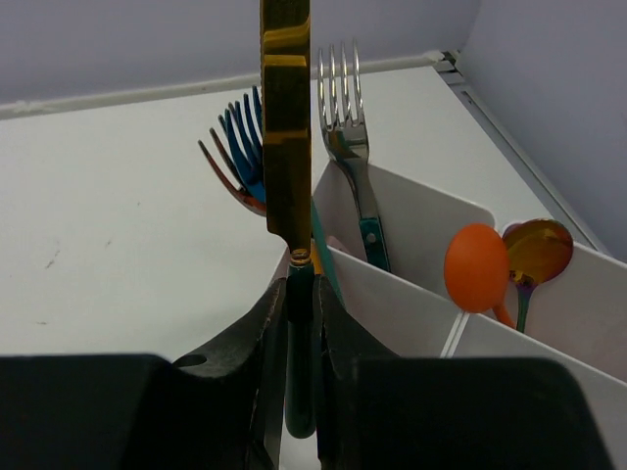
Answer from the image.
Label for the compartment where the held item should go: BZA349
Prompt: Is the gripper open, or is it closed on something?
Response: Closed on something

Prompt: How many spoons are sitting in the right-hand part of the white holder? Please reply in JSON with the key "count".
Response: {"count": 2}

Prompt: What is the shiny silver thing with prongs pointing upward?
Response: It's a metal fork with a dark handle.

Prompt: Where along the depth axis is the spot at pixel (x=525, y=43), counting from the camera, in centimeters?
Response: The depth of the spot at pixel (x=525, y=43) is 44.4 cm.

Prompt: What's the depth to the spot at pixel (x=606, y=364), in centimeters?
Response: The camera is separated from the spot at pixel (x=606, y=364) by 21.9 cm.

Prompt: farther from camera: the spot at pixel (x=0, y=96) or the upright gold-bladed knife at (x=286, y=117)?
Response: Looking at the spot at pixel (x=0, y=96) and the upright gold-bladed knife at (x=286, y=117), the one further back is the spot at pixel (x=0, y=96).

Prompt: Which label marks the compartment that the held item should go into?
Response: The held item should go into the compartment labelled BZA349.

